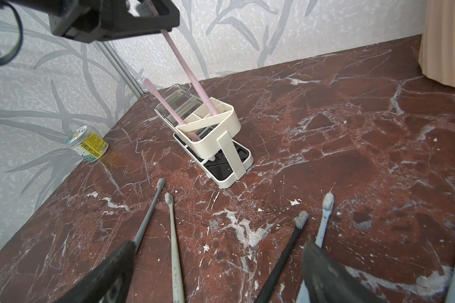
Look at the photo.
Operator: Which one is less far from the gripper tips: the pink toothbrush at pixel column 152, row 88 or the black toothbrush at pixel column 266, row 291?
Robot: The black toothbrush.
Operator: Distance between end-effector fingertips and the cream toothbrush holder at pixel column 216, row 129?
Robot: 165 mm.
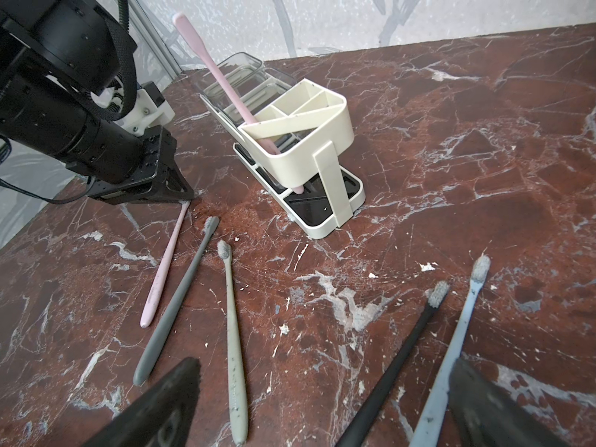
Operator: Which one is less far from the gripper tips: the pink toothbrush at pixel column 159, row 280 or the black toothbrush at pixel column 361, row 424?
Robot: The black toothbrush.
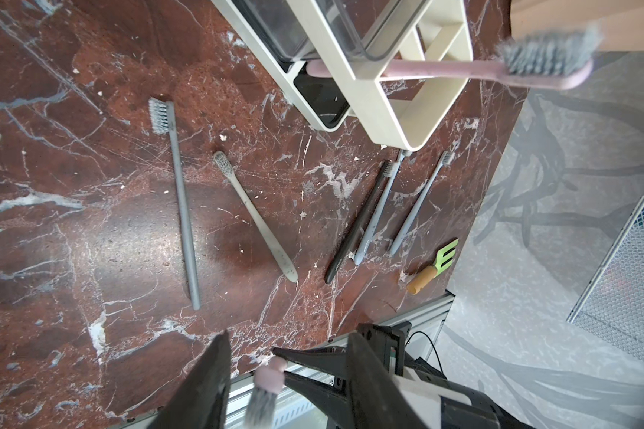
Operator: Which one is less far from the gripper tips: the pink toothbrush at pixel column 547, row 60 or the slim grey toothbrush at pixel column 283, row 259?
Robot: The pink toothbrush.
